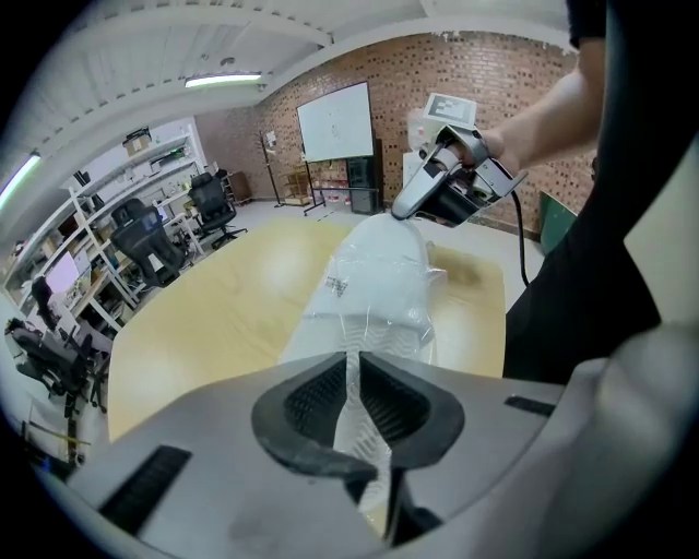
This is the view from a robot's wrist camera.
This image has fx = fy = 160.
What's the range from the camera to the whiteboard seen at (336, 120) (meters)? Reply in plain English.
Answer:
Looking through the camera, the whiteboard seen at (336, 120) is about 1.64 metres away.
What's the camera depth reading for the spot at pixel (238, 151) (meters)? Reply in plain English.
Answer:
The depth of the spot at pixel (238, 151) is 3.50 metres.
What's the depth to the spot at pixel (378, 134) (meters)? Reply in plain English.
Answer:
The camera is separated from the spot at pixel (378, 134) by 1.90 metres.
The spot at pixel (263, 260) is how far from the camera (meters)? Reply in plain English.
Answer:
Measured from the camera, the spot at pixel (263, 260) is 0.31 metres away.
Where along the depth axis is the spot at pixel (264, 164), counting from the camera (meters)? Reply in plain English.
Answer:
The spot at pixel (264, 164) appears at a camera distance of 3.34 metres.
